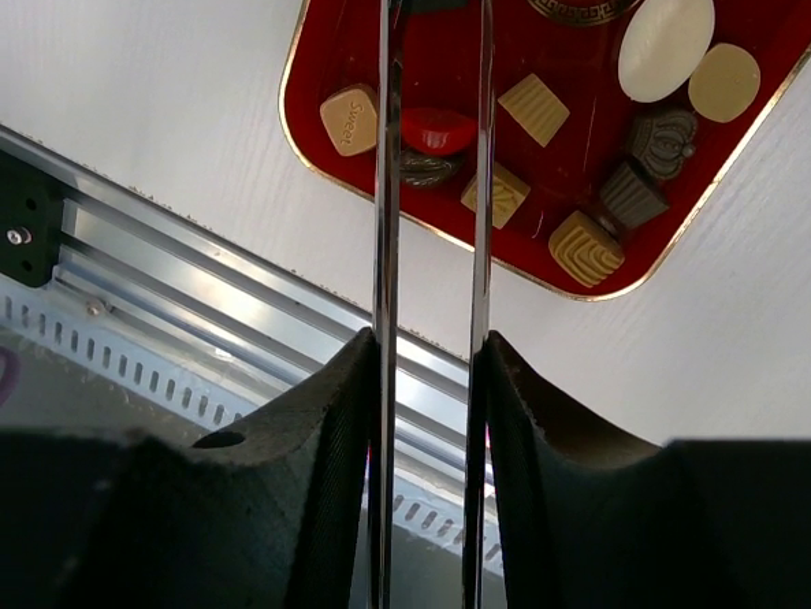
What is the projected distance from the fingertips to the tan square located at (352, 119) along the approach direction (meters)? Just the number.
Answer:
0.11
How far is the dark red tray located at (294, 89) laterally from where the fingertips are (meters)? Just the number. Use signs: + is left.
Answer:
+0.06
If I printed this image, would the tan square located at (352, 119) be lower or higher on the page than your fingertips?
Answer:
higher
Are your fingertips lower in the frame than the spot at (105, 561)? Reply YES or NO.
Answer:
NO
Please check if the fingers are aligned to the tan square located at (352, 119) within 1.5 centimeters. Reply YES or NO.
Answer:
NO
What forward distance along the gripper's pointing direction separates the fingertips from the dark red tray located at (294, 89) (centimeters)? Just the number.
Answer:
11
